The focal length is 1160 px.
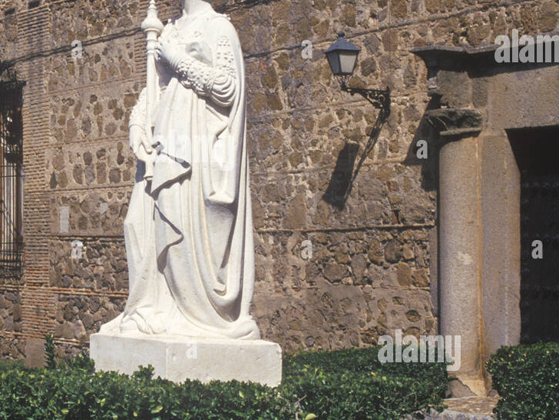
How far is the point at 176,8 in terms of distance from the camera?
14.1 meters

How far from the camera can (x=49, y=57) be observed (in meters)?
16.5

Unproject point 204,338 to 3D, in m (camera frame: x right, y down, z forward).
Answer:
(-0.42, 0.71, 6.48)

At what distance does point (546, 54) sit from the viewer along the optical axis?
9.71 m

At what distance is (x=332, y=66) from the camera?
10.9 m

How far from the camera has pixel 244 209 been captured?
6.77m

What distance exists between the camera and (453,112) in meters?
10.1

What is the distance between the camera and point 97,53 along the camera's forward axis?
15.5 m

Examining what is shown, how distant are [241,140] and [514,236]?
4.05 meters

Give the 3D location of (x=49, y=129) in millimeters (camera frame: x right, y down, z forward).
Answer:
(-3280, -1145, 16438)

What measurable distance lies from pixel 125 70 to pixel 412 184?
5.49 meters

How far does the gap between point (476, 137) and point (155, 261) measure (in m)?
4.33

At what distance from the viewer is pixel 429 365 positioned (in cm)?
928

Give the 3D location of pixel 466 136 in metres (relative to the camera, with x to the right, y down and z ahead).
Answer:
(1.61, -0.63, 10.20)

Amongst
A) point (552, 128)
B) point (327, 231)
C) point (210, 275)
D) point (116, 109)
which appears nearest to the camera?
point (210, 275)

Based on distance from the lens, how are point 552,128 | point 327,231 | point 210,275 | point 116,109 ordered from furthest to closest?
point 116,109 → point 327,231 → point 552,128 → point 210,275

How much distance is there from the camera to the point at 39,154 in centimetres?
1659

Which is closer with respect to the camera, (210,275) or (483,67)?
(210,275)

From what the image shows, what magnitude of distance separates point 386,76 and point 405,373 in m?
3.28

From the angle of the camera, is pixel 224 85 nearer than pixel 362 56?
Yes

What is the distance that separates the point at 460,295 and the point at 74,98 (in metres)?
7.63

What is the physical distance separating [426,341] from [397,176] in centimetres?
158
